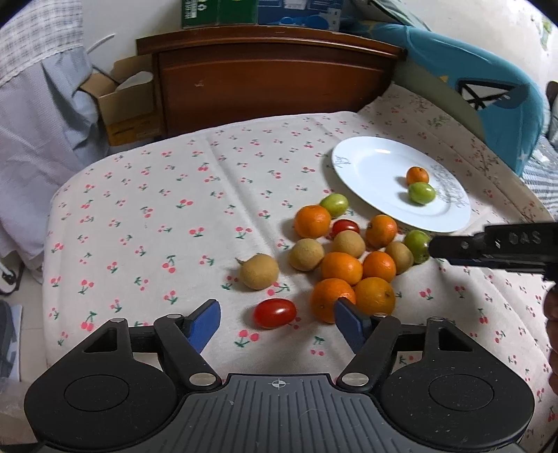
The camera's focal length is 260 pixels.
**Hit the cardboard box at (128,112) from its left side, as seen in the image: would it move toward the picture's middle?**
yes

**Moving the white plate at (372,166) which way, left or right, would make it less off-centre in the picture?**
left

